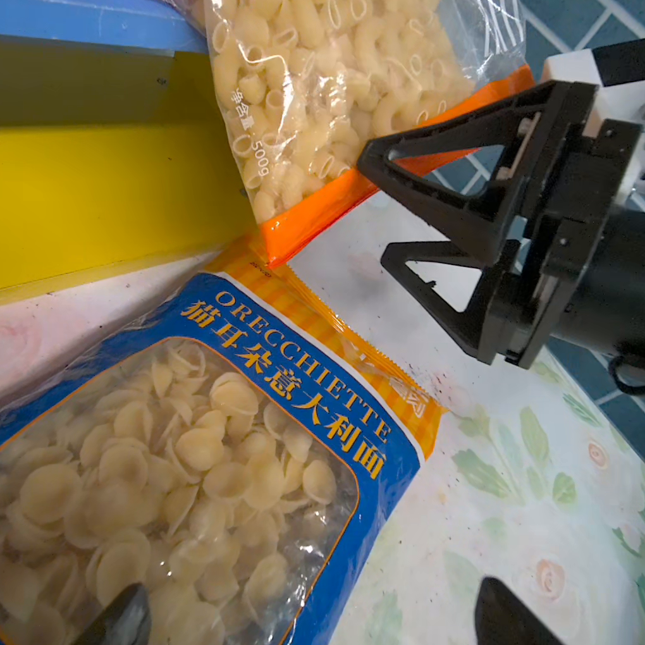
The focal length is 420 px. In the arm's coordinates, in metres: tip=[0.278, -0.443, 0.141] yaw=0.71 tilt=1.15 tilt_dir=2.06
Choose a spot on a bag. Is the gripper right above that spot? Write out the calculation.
Bag: pixel (206, 466)
Spot straight below the gripper: (204, 638)
Offset right in the image ≈ -0.007 m
Offset up in the image ≈ 0.059 m
Image right, in the arm's axes = (cos(yaw), sin(yaw)) = (cos(0.71), sin(0.71)) = (0.758, 0.652)
Image up, in the arm's axes = (-sin(yaw), cos(yaw)) = (-0.652, 0.758)
Move = offset right · image right + offset up · image up = -0.007 · (0.758, 0.652) + 0.059 · (-0.652, 0.758) = (-0.044, 0.040) m
Target = tip + move = (0.278, -0.443) + (-0.044, 0.040) = (0.234, -0.403) m
Length of the move = √((-0.044)² + 0.040²) = 0.059 m
Lined up (within 0.02 m)? 0.059 ≥ 0.02, so no
